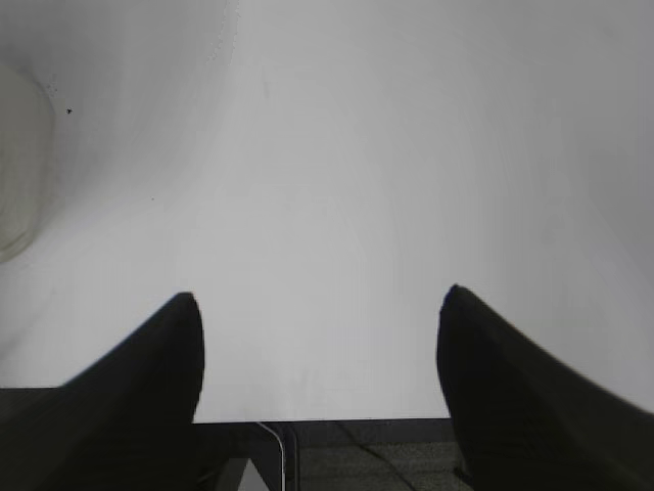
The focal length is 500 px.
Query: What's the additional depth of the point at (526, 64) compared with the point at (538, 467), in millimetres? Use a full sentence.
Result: The depth offset of the point at (526, 64) relative to the point at (538, 467) is 295 mm.
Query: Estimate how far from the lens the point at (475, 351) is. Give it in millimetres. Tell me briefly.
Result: The point at (475, 351) sits 97 mm from the camera.
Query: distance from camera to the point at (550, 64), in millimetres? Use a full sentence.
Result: Relative to the camera, the point at (550, 64) sits at a depth of 367 mm.
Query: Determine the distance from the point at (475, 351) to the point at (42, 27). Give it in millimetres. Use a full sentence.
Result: The vector from the point at (475, 351) to the point at (42, 27) has a length of 390 mm.
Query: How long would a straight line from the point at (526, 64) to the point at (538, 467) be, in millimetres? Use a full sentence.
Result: Measured point to point, the point at (526, 64) and the point at (538, 467) are 350 mm apart.
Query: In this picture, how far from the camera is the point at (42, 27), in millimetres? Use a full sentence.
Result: In camera coordinates, the point at (42, 27) has a depth of 361 mm.
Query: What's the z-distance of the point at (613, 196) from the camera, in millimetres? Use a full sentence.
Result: The point at (613, 196) appears at a camera distance of 358 mm.
